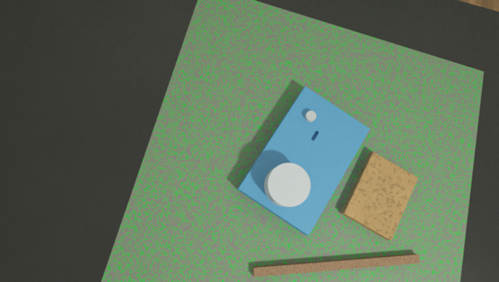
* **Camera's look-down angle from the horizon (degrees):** 77
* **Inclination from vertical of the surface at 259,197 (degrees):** 89
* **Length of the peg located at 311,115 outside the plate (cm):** 0.7
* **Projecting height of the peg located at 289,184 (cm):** 2.8
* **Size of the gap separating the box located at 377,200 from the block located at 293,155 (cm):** 2.1
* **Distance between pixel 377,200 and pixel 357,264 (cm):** 8.6
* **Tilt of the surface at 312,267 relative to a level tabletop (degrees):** 0
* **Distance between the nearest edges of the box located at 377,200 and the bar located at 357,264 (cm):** 2.0
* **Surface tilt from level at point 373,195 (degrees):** 0
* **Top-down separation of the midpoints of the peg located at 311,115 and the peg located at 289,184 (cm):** 9.8
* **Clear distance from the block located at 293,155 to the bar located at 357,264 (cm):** 3.5
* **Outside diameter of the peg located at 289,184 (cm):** 5.1
